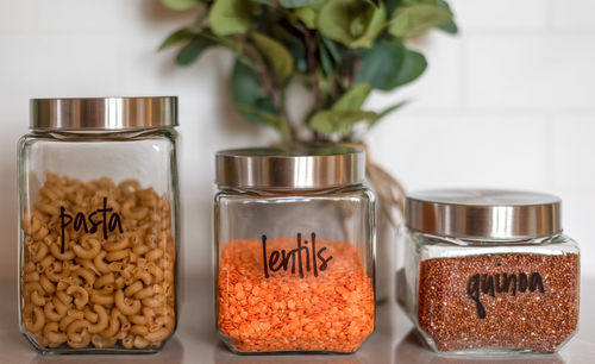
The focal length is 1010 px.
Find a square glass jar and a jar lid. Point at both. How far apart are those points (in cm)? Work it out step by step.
Square glass jar: at (99, 226), depth ≈ 71.0 cm
Jar lid: at (484, 214), depth ≈ 71.0 cm
Gap in the image plane ≈ 27.2 cm
Depth gap = 71.0 - 71.0 = 0.0 cm
Total distance = sqrt(gap in the image plane^2 + depth gap^2) = sqrt(27.2^2 + 0.0^2) = 27.2 cm
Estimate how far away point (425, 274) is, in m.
0.724
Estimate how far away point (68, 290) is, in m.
0.703
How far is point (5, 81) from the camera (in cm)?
94.6
